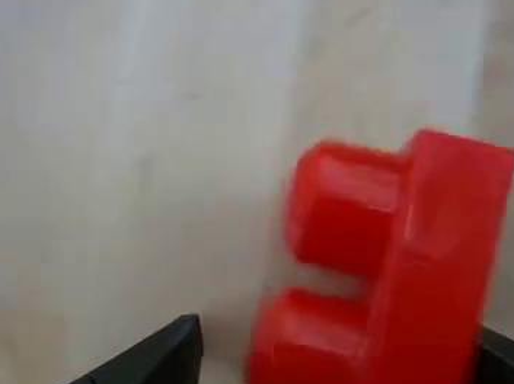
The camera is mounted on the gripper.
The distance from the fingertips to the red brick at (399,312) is 4 cm.
